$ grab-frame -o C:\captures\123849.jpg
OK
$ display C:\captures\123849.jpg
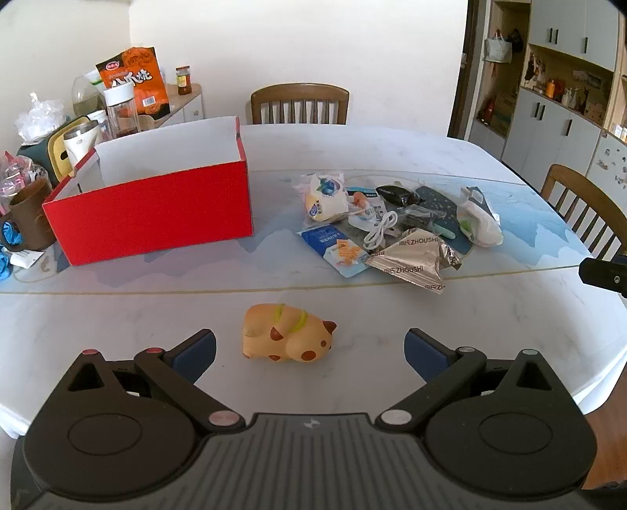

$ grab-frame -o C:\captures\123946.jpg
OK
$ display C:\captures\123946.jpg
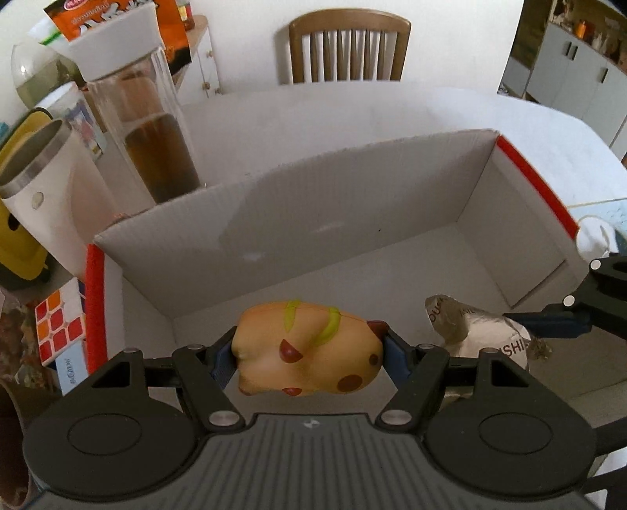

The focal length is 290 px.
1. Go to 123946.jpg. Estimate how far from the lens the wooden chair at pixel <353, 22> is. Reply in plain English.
Measured from the camera, the wooden chair at pixel <353, 22> is 27.6 inches away.
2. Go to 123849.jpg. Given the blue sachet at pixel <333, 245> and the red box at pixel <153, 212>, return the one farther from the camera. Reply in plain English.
Of the pair the blue sachet at pixel <333, 245> and the red box at pixel <153, 212>, the one farther out is the blue sachet.
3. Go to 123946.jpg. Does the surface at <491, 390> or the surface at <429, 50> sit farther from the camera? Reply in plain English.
In terms of distance to the camera, between the surface at <491, 390> and the surface at <429, 50> the larger belongs to the surface at <429, 50>.
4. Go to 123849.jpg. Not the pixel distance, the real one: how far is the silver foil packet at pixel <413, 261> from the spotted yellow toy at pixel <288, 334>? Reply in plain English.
Going straight from the silver foil packet at pixel <413, 261> to the spotted yellow toy at pixel <288, 334> covers 6.8 inches.
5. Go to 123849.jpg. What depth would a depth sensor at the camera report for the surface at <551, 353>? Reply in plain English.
The camera sees the surface at <551, 353> at a depth of 10.4 inches.
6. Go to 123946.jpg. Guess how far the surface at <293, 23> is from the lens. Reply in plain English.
From the lens, the surface at <293, 23> is about 25.3 inches away.
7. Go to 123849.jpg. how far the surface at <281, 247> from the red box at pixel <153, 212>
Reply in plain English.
The Euclidean distance from the surface at <281, 247> to the red box at pixel <153, 212> measures 6.6 inches.
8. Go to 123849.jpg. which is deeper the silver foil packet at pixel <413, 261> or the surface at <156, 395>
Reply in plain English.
Of the silver foil packet at pixel <413, 261> and the surface at <156, 395>, the camera is farther from the silver foil packet at pixel <413, 261>.
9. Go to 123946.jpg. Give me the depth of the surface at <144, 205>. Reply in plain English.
Seen from the camera, the surface at <144, 205> lies at a depth of 11.0 inches.
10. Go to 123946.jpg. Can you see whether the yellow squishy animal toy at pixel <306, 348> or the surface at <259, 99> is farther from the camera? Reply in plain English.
Of the two, the yellow squishy animal toy at pixel <306, 348> and the surface at <259, 99>, the farther is the surface at <259, 99>.
